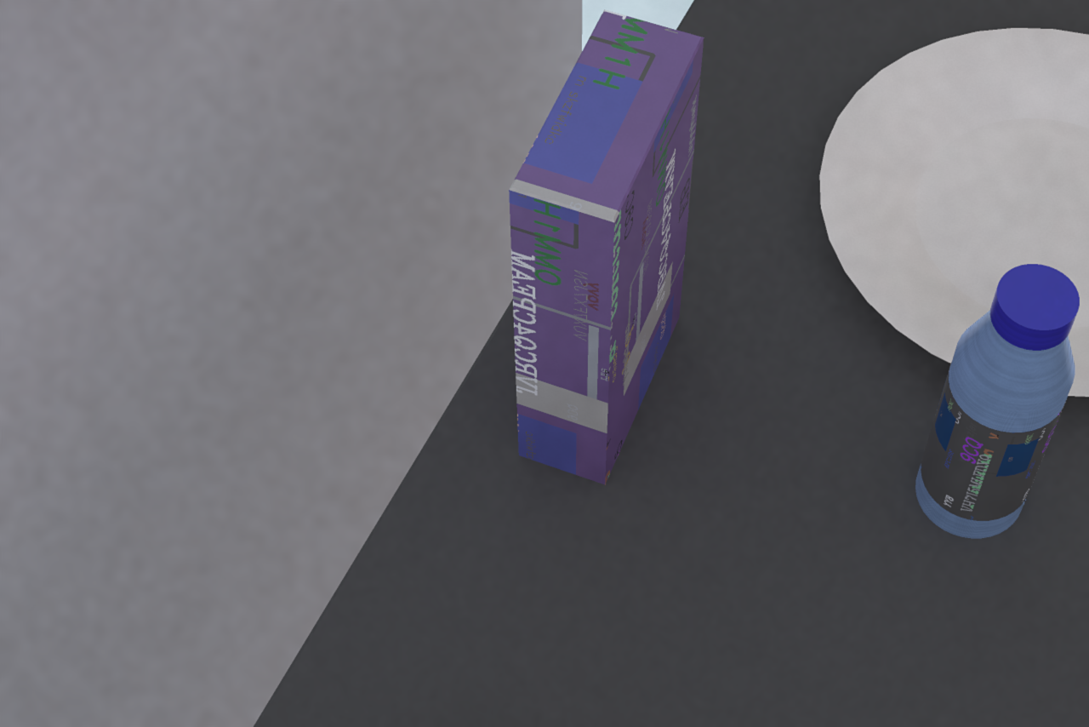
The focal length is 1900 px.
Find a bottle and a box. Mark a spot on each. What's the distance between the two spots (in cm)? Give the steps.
Bottle: at (1000, 404), depth ~ 71.4 cm
Box: at (602, 242), depth ~ 67.3 cm
Gap in the image plane ~ 16.2 cm
Depth gap = 71.4 - 67.3 = 4.1 cm
Total distance = sqrt(gap in the image plane**2 + depth gap**2) = sqrt(16.2**2 + 4.1**2) = 16.7 cm
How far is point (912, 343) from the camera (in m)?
0.85
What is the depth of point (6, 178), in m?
0.87
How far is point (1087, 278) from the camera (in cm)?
86.5
